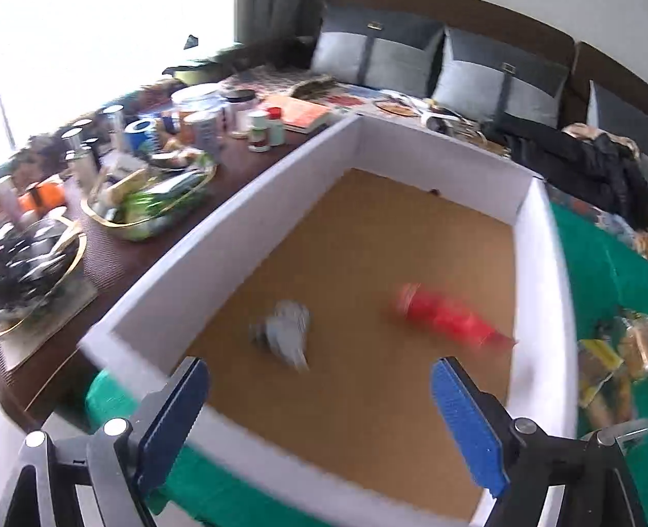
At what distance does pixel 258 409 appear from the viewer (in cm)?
22.8

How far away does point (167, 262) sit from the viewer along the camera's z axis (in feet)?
0.717

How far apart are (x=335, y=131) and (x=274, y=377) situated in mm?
313

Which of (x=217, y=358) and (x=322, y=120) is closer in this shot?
(x=217, y=358)

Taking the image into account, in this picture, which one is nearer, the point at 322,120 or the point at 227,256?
the point at 227,256

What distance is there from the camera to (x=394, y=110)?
1.016 m

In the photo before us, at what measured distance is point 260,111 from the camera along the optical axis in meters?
0.672

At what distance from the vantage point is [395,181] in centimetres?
49.1

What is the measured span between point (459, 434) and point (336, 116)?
0.993 meters

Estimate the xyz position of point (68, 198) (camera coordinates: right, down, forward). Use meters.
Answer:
(-0.584, -0.155, 0.541)

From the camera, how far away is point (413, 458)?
20.8cm

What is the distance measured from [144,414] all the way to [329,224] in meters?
0.349

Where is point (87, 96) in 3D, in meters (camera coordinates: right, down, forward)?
(-0.997, -0.723, 0.926)

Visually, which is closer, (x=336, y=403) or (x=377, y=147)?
(x=336, y=403)

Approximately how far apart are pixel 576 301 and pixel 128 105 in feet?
4.177

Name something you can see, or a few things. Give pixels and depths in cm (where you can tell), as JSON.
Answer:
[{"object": "red snack packet", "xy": [453, 317], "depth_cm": 28.3}, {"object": "grey-white packet", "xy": [286, 333], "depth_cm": 26.4}, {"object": "white-walled box", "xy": [191, 271], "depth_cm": 24.0}, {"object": "dark table", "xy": [145, 250], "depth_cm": 45.1}, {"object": "green cloth", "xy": [623, 261]}, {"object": "black jacket", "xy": [581, 163]}]

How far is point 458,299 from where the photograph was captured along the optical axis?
33.2 centimetres

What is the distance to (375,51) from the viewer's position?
44.32 inches
